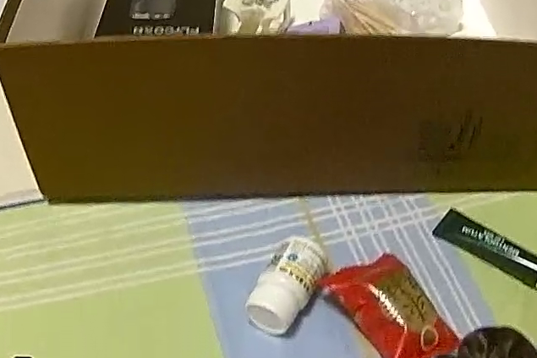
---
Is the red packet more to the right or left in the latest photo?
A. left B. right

B

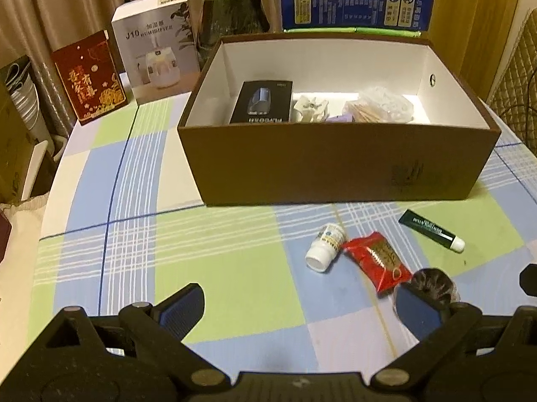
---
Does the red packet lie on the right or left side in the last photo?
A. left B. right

B

